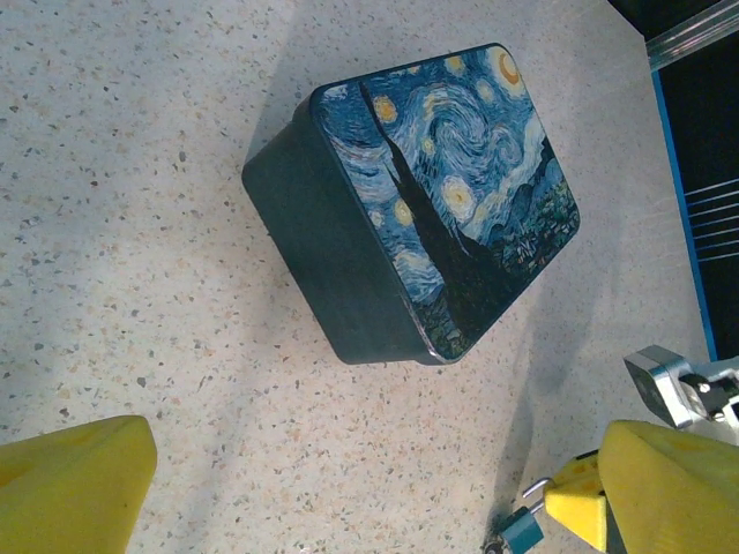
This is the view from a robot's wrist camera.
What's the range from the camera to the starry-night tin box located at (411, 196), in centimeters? 19.8
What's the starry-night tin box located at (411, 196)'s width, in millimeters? 127
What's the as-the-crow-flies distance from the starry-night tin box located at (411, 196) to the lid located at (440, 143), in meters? 0.039
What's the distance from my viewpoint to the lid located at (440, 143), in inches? 8.6
